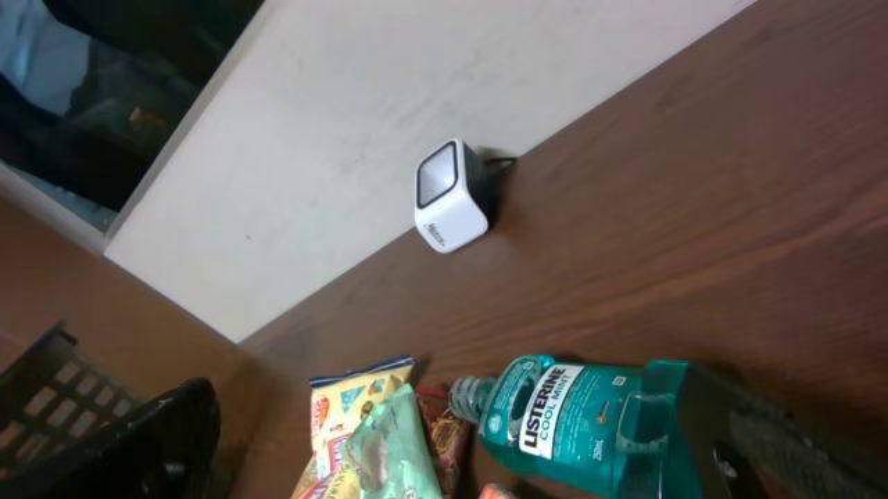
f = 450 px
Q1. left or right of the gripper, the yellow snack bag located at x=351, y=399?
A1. Looks like left.

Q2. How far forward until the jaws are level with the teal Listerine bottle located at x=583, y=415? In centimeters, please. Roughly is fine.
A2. Roughly 10cm.

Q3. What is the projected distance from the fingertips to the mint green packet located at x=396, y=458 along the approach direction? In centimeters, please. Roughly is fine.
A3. That'd be 14cm.

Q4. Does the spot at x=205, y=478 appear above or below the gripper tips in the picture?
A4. In the picture, the spot at x=205, y=478 is below the gripper tips.

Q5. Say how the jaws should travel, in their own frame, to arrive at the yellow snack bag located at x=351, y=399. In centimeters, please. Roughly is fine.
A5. Move 8cm left, 23cm down and 25cm forward.

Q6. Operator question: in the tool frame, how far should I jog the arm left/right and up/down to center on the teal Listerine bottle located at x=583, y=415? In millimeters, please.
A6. Move the gripper 73mm right and 104mm down.

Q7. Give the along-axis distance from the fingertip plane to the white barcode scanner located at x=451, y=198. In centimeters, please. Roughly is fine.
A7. 43cm forward.

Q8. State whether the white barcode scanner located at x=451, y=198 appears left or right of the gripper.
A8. Right for the white barcode scanner located at x=451, y=198.

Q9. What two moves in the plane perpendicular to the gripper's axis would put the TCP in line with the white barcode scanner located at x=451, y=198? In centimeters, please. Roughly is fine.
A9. It's 1cm right and 9cm down.

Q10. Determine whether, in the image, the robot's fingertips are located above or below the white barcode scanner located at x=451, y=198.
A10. The robot's fingertips appear below the white barcode scanner located at x=451, y=198 in the image.

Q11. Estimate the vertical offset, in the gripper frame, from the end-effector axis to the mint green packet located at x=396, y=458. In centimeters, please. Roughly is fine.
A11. Shift 18cm down.

